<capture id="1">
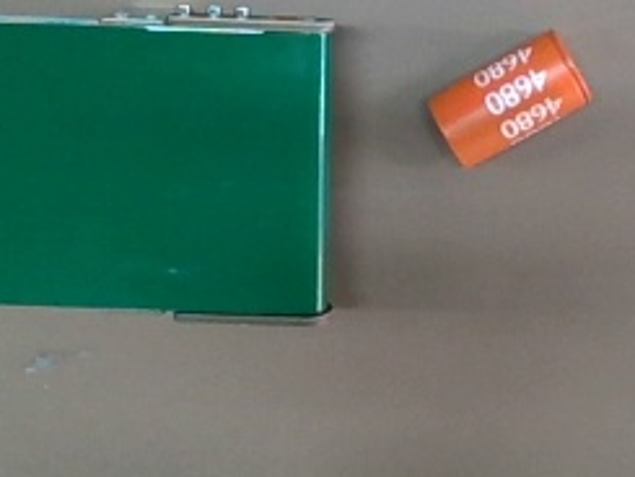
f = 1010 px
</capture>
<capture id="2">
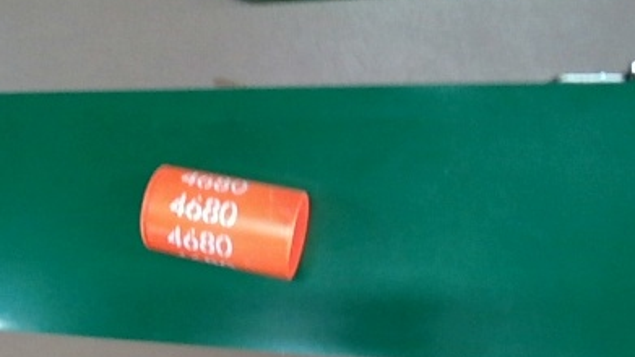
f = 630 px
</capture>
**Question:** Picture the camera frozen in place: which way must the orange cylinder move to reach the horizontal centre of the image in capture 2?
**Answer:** Right.

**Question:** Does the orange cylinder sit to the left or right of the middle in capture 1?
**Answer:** Right.

